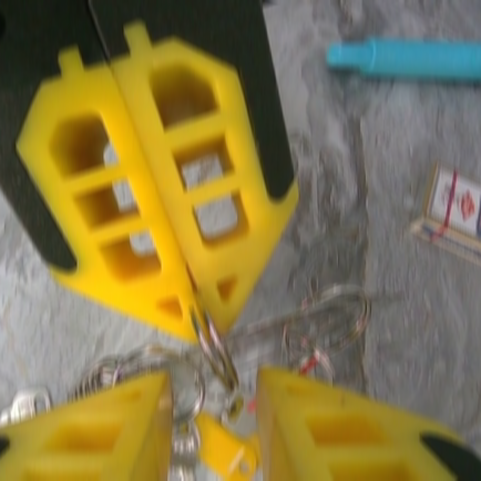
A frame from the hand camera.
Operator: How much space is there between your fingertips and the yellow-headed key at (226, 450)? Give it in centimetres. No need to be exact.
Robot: 17 cm
